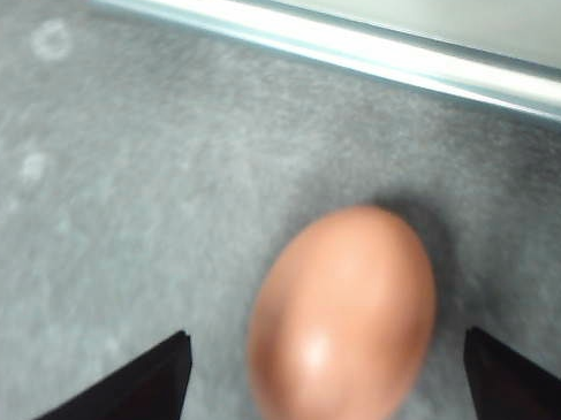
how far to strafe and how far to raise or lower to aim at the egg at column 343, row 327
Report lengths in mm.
3 to the right and 7 up
